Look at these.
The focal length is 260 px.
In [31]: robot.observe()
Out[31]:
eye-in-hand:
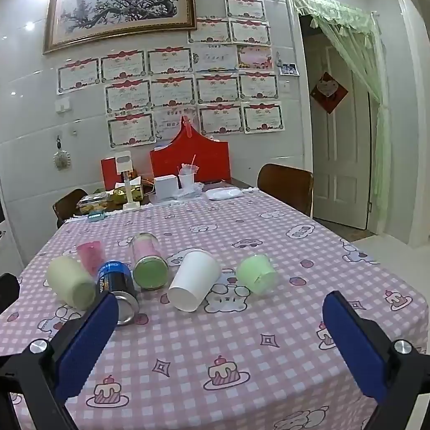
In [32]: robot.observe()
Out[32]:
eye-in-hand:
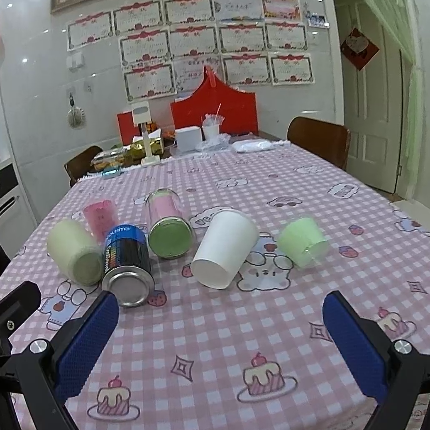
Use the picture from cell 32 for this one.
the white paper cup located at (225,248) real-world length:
4.1in.
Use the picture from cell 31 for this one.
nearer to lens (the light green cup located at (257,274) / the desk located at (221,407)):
The desk.
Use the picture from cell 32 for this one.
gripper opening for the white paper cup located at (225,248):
2.3in.
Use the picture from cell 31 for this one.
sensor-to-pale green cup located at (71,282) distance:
14.6in.
